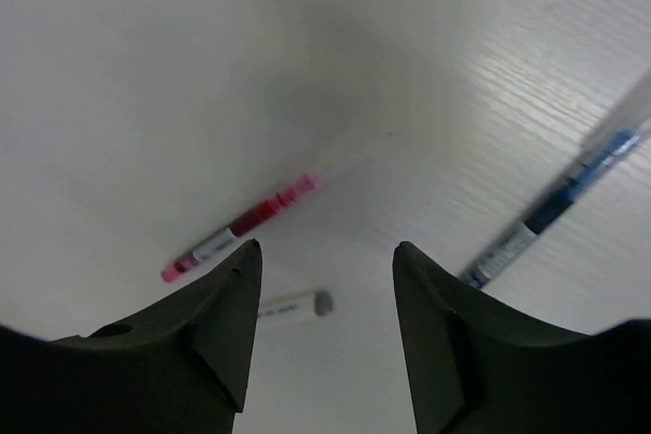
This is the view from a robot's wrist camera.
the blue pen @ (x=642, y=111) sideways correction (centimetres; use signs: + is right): 13
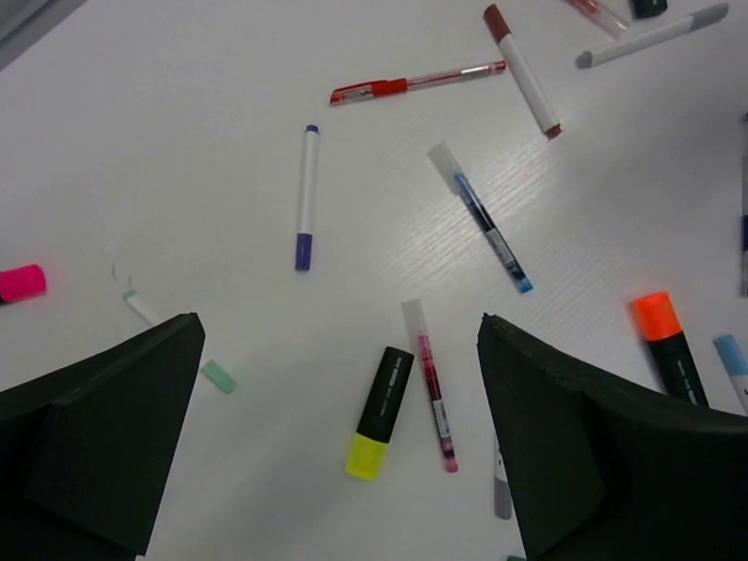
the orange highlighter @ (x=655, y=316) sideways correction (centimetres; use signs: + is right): 24
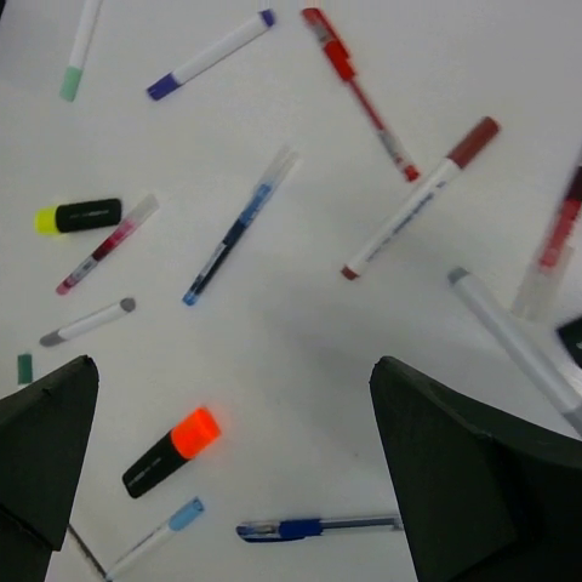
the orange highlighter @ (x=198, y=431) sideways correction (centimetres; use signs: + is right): -3
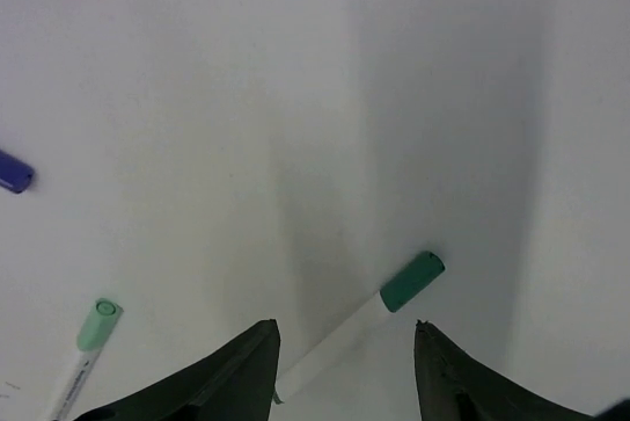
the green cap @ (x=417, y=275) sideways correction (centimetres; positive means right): 3
